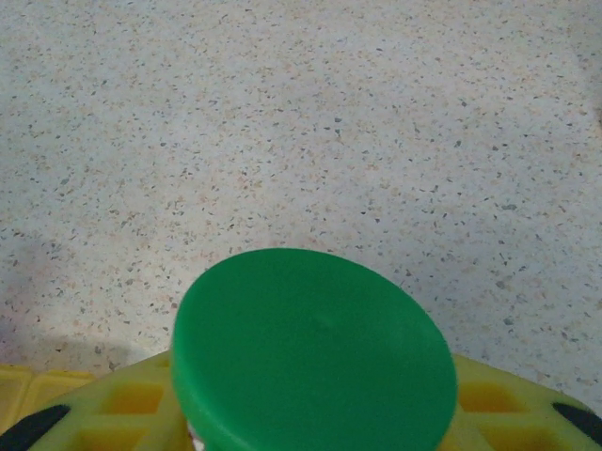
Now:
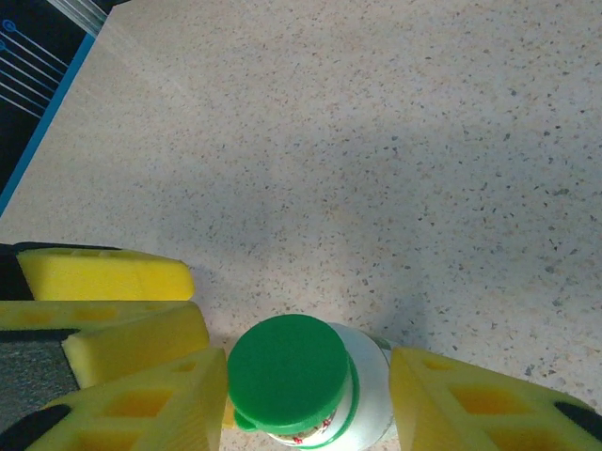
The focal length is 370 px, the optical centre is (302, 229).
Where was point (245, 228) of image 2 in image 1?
[121, 191]
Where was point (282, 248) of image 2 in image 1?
[176, 224]
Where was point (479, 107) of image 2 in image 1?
[430, 109]
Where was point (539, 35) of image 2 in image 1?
[486, 59]
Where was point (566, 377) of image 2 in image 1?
hidden
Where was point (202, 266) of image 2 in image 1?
[39, 233]
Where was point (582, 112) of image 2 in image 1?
[525, 136]
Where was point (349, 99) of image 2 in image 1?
[287, 67]
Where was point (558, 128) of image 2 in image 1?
[505, 146]
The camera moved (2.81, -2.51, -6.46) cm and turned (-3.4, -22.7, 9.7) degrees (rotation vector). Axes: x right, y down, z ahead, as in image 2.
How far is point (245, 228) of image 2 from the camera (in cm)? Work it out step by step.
Match in image 1: (121, 191)
Lens distortion: small
Without the rotation = (121, 191) rotated by (3.4, 22.7, -9.7) degrees = (274, 190)
Parallax in y = 190 - 228 = -38 px
Pixels from centre = 190 - 229 = -39 px
Depth = (focal length * move down - pixels from centre * move ahead) / parallax = (370 * (-2.51) - (-39) * (-6.46)) / (-38) = (-928.7 - 251.94) / (-38) = -1180.64 / (-38) = 31.1 cm
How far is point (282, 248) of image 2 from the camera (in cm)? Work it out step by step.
Match in image 1: (176, 224)
Lens distortion: small
Without the rotation = (176, 224) rotated by (3.4, 22.7, -9.7) degrees = (326, 211)
Parallax in x = 326 - 282 = 44 px
Pixels from centre = 326 - 302 = 24 px
Depth = (focal length * move right - pixels from centre * move ahead) / parallax = (370 * 2.81 - 24 * (-6.46)) / 44 = (1039.7 - (-155.04)) / 44 = 1194.74 / 44 = 27.2 cm
